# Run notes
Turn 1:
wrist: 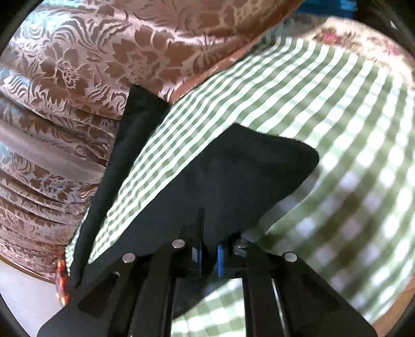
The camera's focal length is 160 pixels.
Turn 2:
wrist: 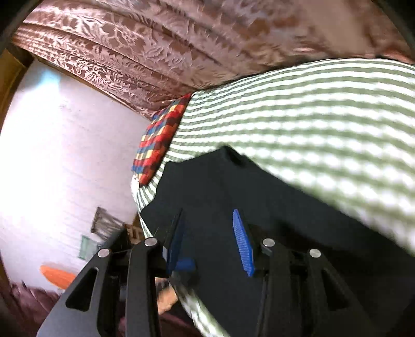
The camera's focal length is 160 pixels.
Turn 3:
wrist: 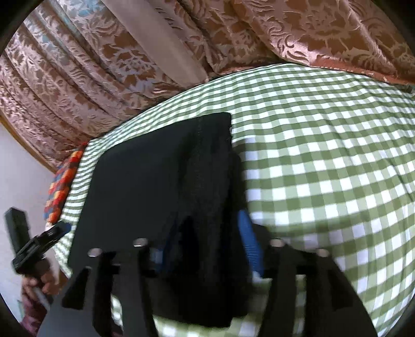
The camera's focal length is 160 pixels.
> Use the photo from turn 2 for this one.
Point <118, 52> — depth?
38.7 cm.
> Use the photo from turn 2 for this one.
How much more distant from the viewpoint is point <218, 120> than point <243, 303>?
26.1 cm.
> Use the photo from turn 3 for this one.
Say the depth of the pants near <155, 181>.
16.5 cm.
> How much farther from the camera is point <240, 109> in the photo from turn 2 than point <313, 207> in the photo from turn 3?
20.5 cm.
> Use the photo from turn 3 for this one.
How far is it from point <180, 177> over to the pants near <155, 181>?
3.0 cm.
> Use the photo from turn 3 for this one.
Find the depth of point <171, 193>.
15.0 cm.
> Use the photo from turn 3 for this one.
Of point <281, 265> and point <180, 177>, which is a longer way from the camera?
Point <180, 177>.
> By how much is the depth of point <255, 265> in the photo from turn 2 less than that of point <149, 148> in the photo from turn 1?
27.2 cm.
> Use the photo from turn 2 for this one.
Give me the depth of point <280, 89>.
26.2 cm.
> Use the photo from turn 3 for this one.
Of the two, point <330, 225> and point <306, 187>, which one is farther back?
Point <306, 187>.
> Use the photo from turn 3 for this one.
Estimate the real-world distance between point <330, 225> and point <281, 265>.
10.5 cm.
